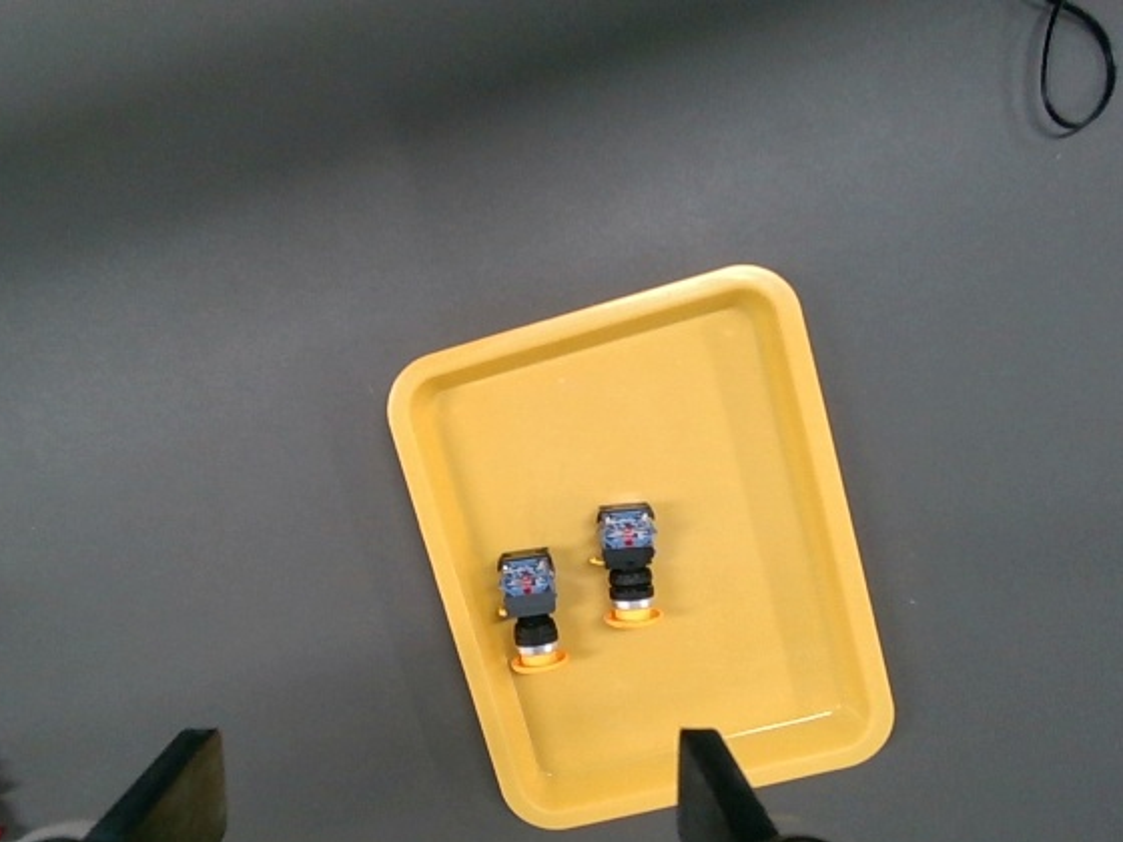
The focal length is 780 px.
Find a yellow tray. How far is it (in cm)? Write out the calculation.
Pixel: (442, 502)
Endpoints: (446, 615), (847, 500)
Size in the image = sqrt((847 - 446)**2 + (615 - 500)**2) = 417 px
Physical size ~ 26.5 cm
Depth = focal length * physical size / size in the image = 780 * 26.5 / 417 = 49.6 cm
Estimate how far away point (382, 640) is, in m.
0.56
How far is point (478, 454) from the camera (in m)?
0.53
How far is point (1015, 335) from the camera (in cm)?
48.4
